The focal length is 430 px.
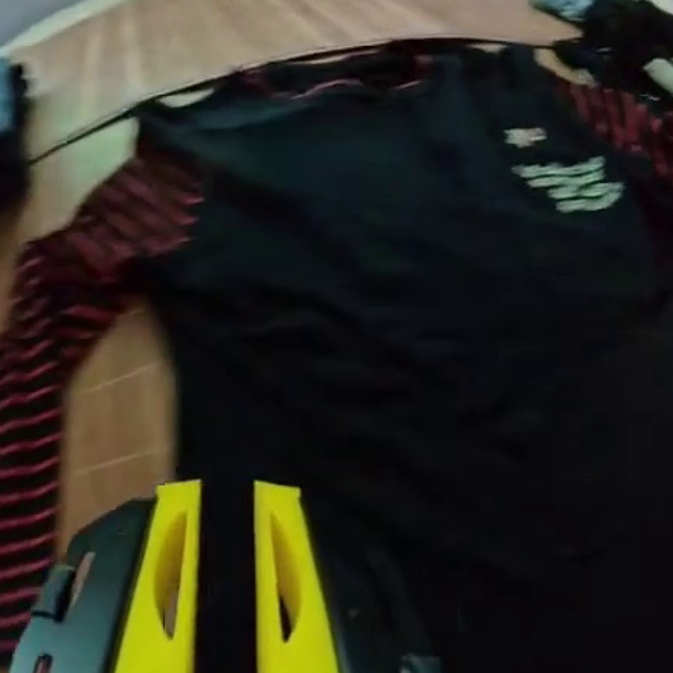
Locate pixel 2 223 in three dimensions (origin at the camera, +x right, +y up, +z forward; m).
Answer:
(-0.355, 0.162, 0.399)

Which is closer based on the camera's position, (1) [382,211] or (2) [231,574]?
(2) [231,574]

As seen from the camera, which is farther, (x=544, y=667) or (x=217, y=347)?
(x=217, y=347)

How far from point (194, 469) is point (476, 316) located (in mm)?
206

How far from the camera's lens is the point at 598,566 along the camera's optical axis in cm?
20.2

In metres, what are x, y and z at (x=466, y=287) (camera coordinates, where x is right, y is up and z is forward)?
(0.088, 0.036, 0.300)

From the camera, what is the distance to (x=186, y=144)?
0.381m

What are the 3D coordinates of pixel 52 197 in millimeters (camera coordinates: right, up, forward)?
(-286, 175, 405)

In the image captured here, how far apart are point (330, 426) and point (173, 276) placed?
0.157 meters

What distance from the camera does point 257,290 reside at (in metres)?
0.297

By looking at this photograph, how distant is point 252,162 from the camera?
0.368m

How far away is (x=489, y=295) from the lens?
29.7 cm

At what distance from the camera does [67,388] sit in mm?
279

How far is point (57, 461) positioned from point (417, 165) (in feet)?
1.185

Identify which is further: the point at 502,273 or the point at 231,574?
the point at 502,273

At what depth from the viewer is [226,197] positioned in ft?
1.130

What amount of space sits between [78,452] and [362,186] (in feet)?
0.959

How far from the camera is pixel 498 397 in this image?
0.258 meters

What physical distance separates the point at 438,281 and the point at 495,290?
3.9 centimetres

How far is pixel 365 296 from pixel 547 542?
0.185 metres

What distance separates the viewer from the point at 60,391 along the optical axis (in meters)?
0.272
